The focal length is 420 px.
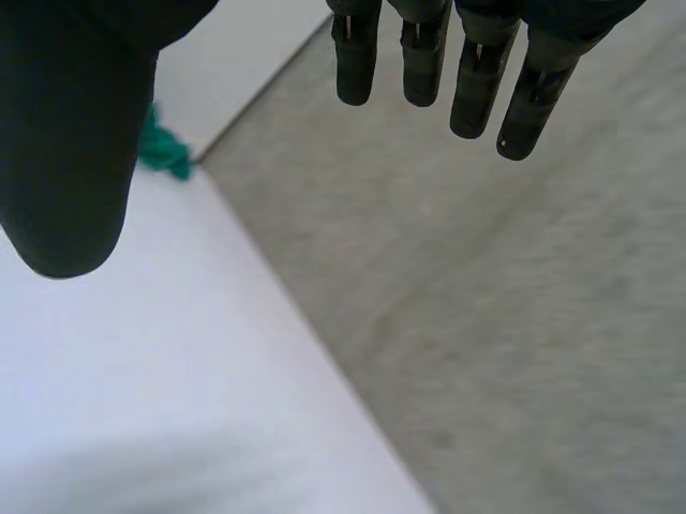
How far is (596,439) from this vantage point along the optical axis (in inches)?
20.88

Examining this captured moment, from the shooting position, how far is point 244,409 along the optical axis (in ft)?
1.493

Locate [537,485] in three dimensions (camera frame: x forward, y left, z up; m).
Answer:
(0.543, -0.257, -0.302)

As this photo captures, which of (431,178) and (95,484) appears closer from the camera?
(95,484)

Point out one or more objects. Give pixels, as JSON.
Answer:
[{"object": "green cloth", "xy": [162, 149]}]

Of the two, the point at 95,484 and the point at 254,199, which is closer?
the point at 95,484

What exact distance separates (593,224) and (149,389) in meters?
0.596

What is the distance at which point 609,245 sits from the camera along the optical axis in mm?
581

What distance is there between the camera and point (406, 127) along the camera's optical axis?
0.762m

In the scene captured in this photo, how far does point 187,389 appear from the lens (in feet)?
1.326

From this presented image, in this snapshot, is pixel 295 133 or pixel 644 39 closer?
pixel 644 39

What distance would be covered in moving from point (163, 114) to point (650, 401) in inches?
37.84

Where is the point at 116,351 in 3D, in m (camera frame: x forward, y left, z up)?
(0.367, 0.195, -0.086)

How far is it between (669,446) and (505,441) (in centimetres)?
18.4

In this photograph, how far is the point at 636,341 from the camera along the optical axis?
1.772 feet

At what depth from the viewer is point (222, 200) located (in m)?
0.907

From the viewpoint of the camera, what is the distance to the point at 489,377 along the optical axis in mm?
600

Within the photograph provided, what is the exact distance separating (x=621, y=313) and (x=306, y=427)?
43.9cm
